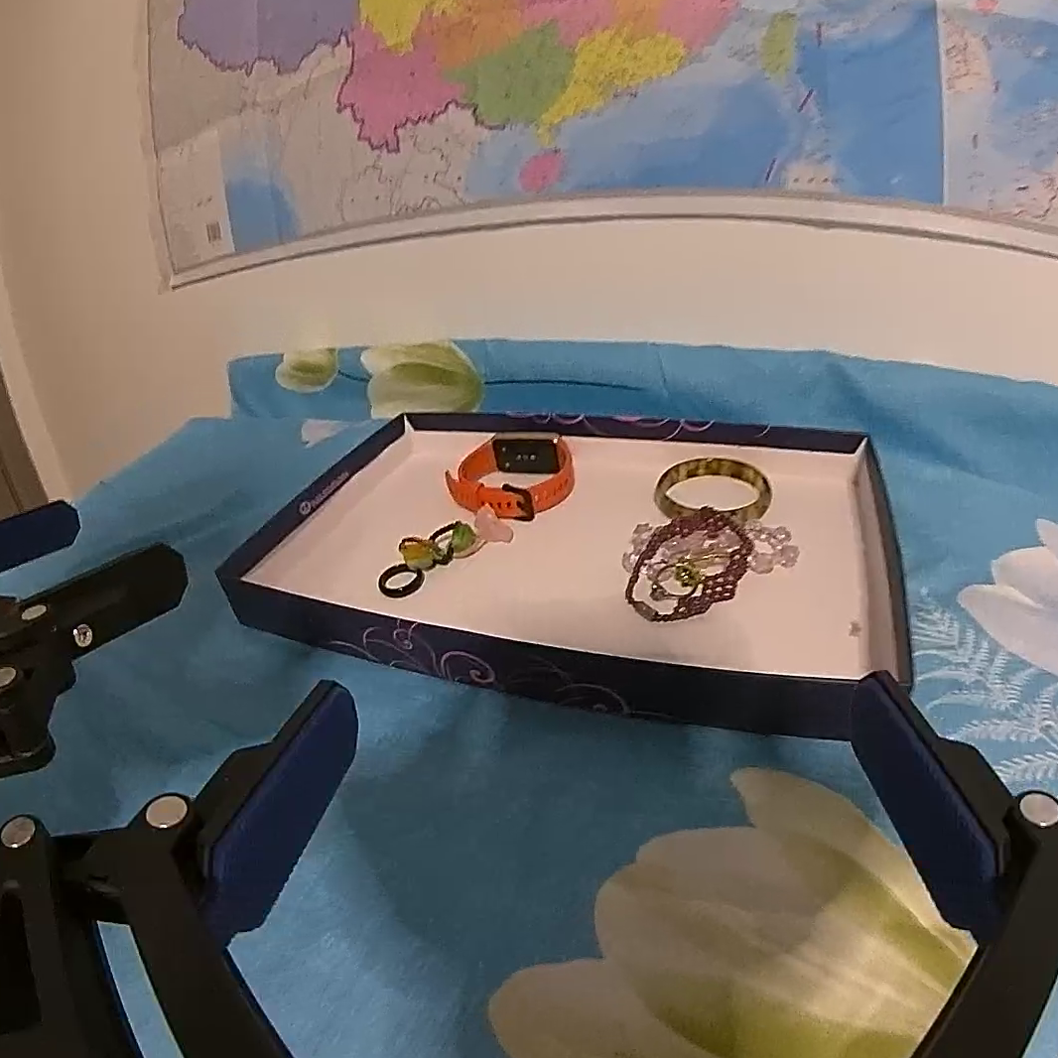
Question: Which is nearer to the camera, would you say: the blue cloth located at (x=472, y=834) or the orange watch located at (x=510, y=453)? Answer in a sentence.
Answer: From the camera's viewpoint, the closer of the blue cloth located at (x=472, y=834) and the orange watch located at (x=510, y=453) is the blue cloth.

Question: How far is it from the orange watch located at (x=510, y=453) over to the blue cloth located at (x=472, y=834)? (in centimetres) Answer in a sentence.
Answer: The straight-line distance between the orange watch located at (x=510, y=453) and the blue cloth located at (x=472, y=834) is 23.3 cm.

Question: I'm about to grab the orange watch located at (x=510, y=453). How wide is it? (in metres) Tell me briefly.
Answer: The orange watch located at (x=510, y=453) is roughly 0.072 m across.

